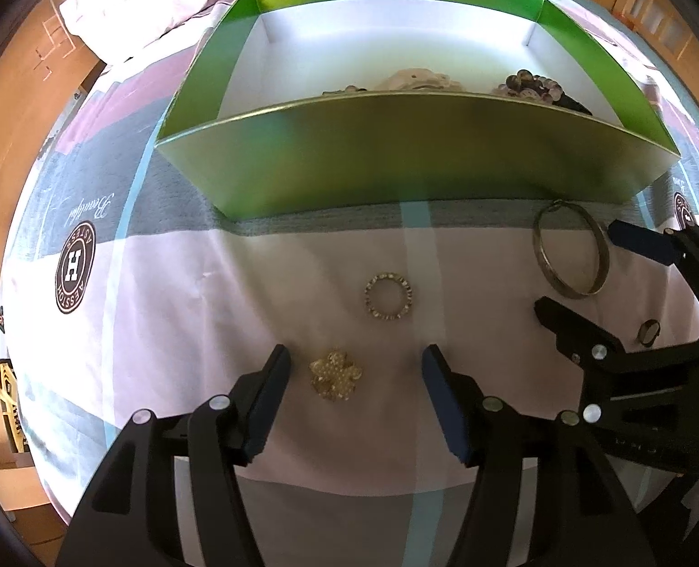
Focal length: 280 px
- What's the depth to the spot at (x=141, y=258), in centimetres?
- approximately 14.3 centimetres
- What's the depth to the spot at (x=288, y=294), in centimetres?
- approximately 13.0 centimetres
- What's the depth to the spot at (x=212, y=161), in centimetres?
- approximately 8.9 centimetres
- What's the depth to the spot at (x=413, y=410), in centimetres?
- approximately 11.3 centimetres
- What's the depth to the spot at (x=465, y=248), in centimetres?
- approximately 12.8 centimetres
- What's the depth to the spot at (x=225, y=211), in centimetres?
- approximately 12.9 centimetres
